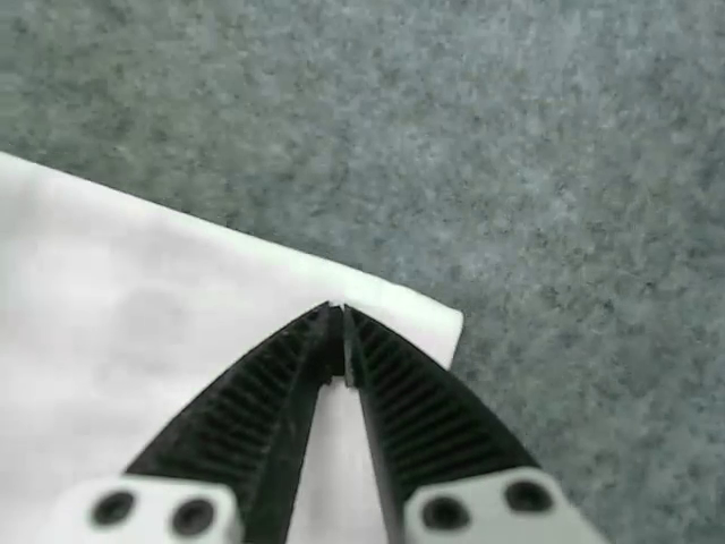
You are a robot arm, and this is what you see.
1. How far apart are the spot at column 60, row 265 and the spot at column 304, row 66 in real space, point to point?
roughly 76 mm
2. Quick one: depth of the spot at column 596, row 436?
roughly 135 mm
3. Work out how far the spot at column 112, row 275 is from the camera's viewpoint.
roughly 124 mm
